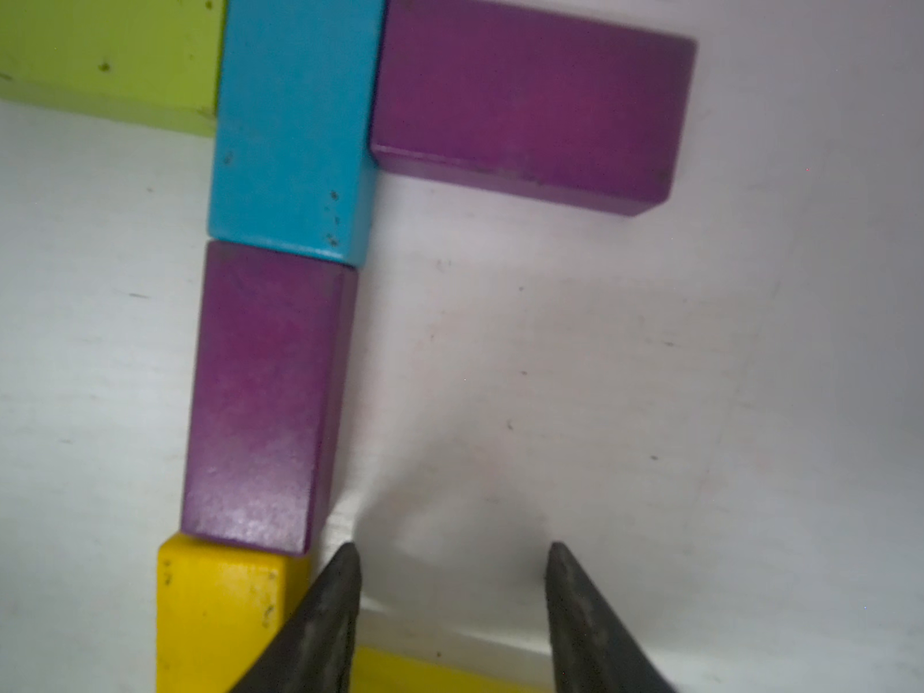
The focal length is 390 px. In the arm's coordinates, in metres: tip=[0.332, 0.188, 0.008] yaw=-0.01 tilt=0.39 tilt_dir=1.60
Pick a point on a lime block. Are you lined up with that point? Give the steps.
Lime block: at (69, 47)
Where the gripper would land: (447, 556)
Error right in the image ≈ -0.074 m
Error up in the image ≈ 0.104 m
Image right, in the arm's axes = (cos(yaw), sin(yaw)) = (cos(-0.01), sin(-0.01)) = (1.000, -0.010)
Image up, in the arm's axes = (-sin(yaw), cos(yaw)) = (0.010, 1.000)
Move = error right × image right + error up × image up = -0.074 × (1.000, -0.010) + 0.104 × (0.010, 1.000) = (-0.073, 0.105) m
Target = tip + move = (0.332, 0.188) + (-0.073, 0.105) = (0.259, 0.293) m
Length of the move = √((-0.073)² + 0.105²) = 0.128 m
Lined up (within 0.02 m)? 0.128 ≥ 0.02, so no
